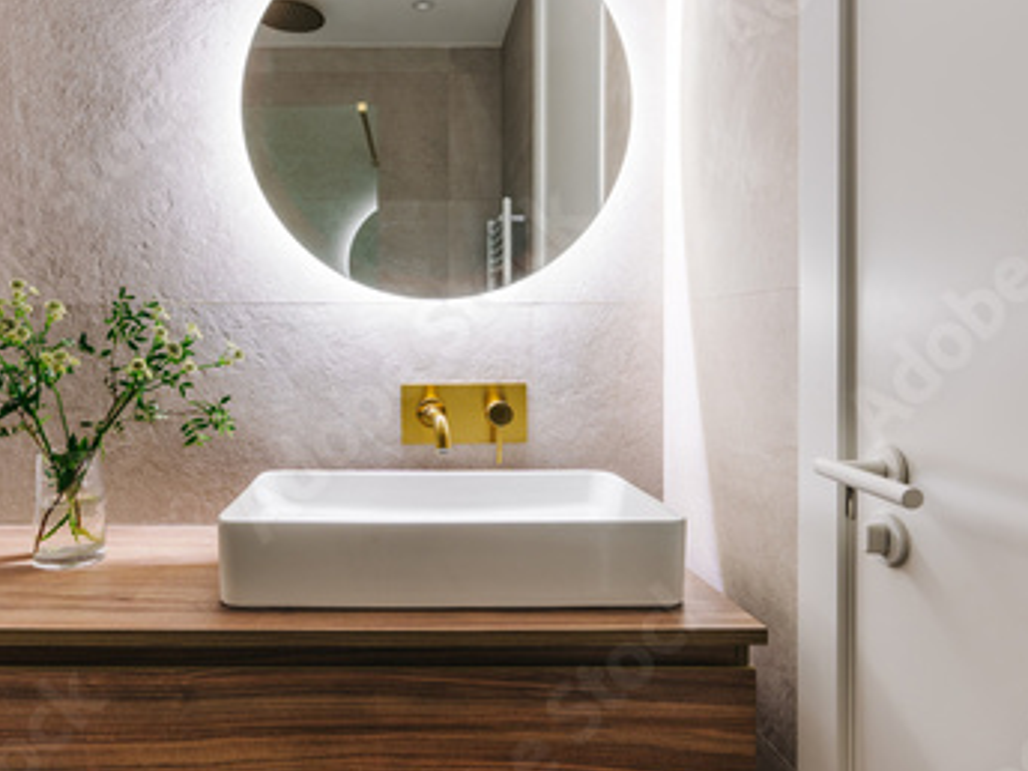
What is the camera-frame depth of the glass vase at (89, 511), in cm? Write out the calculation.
Edge pixels: (40, 455), (36, 566)
Actual size across the line of sight ≈ 16.1 cm
Apparent size = √((40 - 36)² + (566 - 455)²) = 111 px
Focal length ≈ 860 px
Distance from the camera = focal length · actual size / apparent size = 860 · 16.1 / 111 = 124.7 cm
